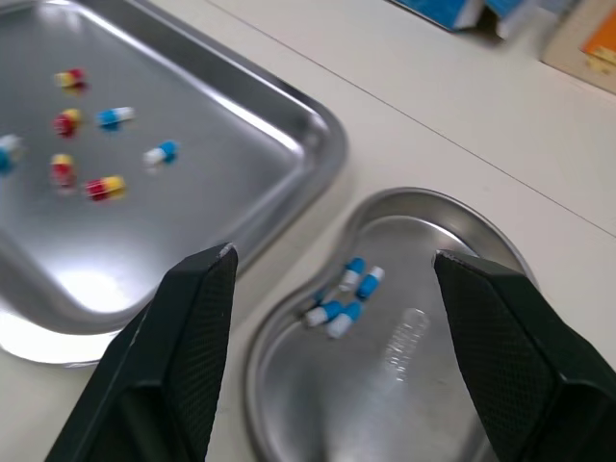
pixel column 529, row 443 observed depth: 6.3 cm
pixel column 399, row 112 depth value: 33.0 cm
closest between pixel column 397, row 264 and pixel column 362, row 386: pixel column 362, row 386
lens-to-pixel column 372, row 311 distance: 19.3 cm
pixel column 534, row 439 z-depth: 6.2 cm
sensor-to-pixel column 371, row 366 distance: 17.6 cm
